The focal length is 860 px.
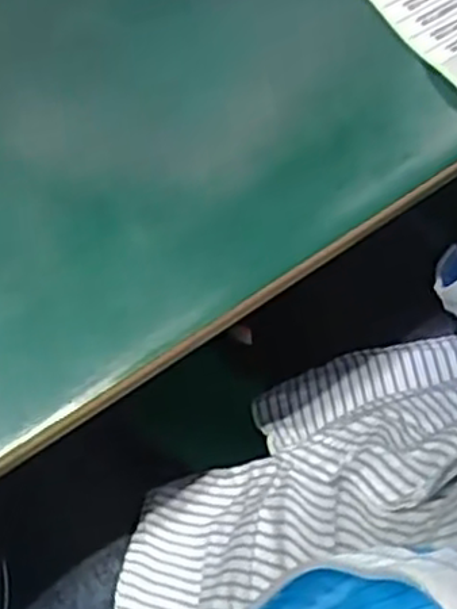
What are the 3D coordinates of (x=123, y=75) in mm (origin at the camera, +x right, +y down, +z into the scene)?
(-55, -120, 443)

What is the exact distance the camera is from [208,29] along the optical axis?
0.456m

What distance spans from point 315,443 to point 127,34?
24.0 centimetres

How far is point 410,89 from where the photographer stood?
46.1 centimetres

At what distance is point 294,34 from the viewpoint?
45.2cm

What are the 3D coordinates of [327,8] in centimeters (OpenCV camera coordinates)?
(5.2, -15.7, 45.9)

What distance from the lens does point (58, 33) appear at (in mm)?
451

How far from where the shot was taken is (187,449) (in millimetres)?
680

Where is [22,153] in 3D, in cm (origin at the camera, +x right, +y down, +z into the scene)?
(-10.6, -7.7, 42.8)

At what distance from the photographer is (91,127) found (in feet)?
1.427

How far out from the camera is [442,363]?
0.577 meters

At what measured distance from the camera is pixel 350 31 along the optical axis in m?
0.457

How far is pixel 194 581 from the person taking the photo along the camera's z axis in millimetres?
514
